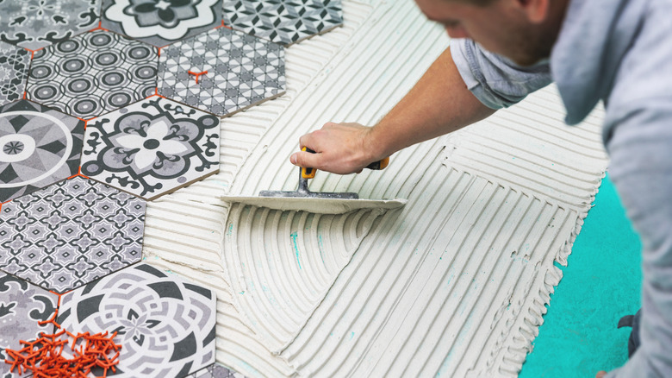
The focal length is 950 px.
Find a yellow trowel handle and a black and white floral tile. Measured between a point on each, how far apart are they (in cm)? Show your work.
Yellow trowel handle: at (313, 170), depth ≈ 138.3 cm
Black and white floral tile: at (152, 148), depth ≈ 148.8 cm
Gap in the image plane ≈ 25.6 cm
Depth gap = 148.8 − 138.3 = 10.5 cm
Straight-line distance = √(gap in the image plane² + depth gap²) = √(25.6² + 10.5²) = 27.7 cm
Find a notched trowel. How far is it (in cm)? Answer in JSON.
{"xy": [319, 198], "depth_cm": 135.4}
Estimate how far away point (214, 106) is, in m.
1.559
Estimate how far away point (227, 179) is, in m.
1.461
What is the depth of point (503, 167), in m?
1.504
